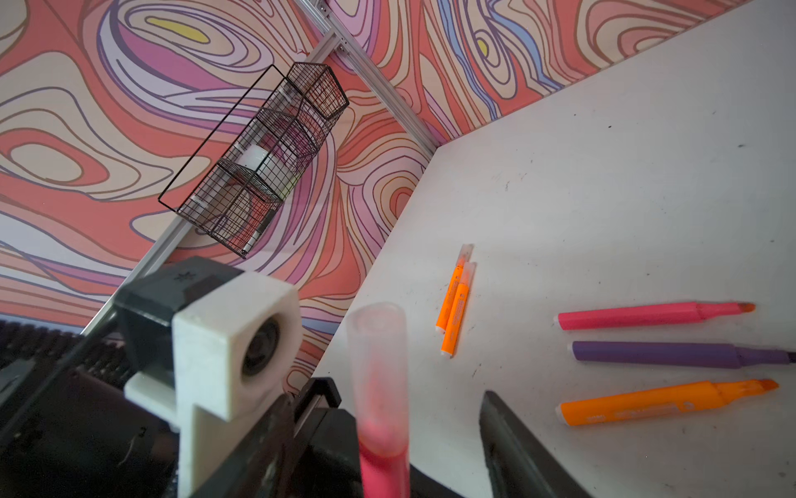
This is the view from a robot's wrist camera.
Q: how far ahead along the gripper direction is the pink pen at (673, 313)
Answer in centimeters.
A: 10.4
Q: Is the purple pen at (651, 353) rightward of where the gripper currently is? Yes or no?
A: Yes
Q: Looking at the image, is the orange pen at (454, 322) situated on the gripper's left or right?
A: right
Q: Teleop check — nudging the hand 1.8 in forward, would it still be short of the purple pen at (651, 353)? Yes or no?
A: Yes
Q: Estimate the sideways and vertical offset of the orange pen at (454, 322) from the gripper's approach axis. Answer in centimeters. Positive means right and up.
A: +10.0, -16.1
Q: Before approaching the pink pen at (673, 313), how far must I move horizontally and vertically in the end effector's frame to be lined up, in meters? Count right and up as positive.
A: +0.224, -0.049
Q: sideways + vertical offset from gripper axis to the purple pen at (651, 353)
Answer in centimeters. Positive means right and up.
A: +20.4, -7.2
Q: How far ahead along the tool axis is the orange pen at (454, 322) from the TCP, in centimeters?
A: 22.6
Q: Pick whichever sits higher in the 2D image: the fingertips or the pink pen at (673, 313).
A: The pink pen at (673, 313)
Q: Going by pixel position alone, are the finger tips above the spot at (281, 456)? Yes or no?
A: Yes
